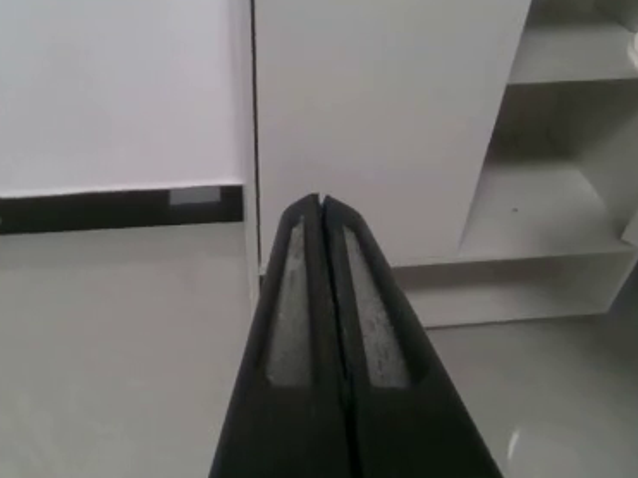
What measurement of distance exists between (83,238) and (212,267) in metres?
0.205

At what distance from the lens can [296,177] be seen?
1.822 feet

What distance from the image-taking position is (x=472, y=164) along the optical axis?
0.584m

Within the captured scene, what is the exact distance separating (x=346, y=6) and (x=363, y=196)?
198 millimetres

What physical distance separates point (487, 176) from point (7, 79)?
25.25 inches

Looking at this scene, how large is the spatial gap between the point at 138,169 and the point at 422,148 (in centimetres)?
43.3

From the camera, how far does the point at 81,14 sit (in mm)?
651

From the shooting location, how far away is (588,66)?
0.615 metres

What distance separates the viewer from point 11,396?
25.42 inches

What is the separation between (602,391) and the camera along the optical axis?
733 millimetres

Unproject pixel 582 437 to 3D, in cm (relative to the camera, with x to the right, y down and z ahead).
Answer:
(30.5, 23.3, 68.2)

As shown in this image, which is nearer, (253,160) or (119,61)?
(253,160)

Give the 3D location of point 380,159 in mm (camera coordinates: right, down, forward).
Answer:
(58, -79, 559)

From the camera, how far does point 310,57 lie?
0.474 meters

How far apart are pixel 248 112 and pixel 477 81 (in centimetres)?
20.9

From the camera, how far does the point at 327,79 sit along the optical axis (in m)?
0.491

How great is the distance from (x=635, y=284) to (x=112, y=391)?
751 millimetres

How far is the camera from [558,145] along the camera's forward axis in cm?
83.3

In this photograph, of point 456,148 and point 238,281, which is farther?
point 238,281

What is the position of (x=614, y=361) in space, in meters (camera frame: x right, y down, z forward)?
(0.384, 0.161, 0.766)

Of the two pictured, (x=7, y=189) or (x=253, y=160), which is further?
(x=7, y=189)
